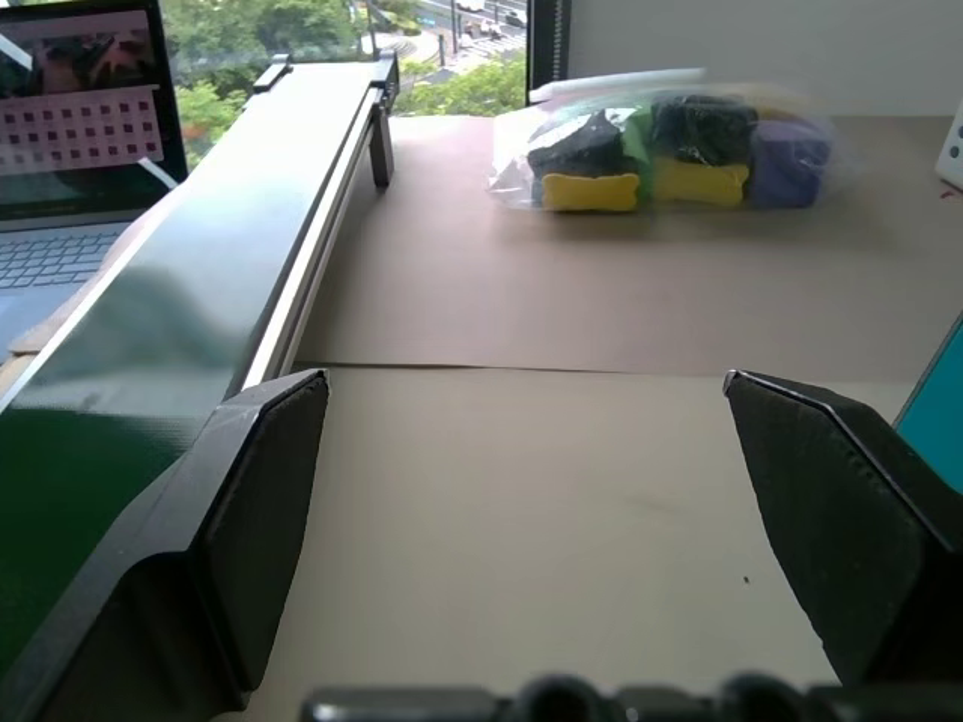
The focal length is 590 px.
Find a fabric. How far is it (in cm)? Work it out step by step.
Location: (680, 181)
Edges: (653, 178), (743, 186)
Span in the image = √((743 − 653)² + (186 − 178)²) = 90 px
Physical span ≈ 6.1 cm
Depth = focal length × physical span / span in the image = 590 × 6.1 / 90 = 40.0 cm
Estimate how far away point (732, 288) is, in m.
0.346
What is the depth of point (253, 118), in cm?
43.1
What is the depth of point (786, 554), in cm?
8.4
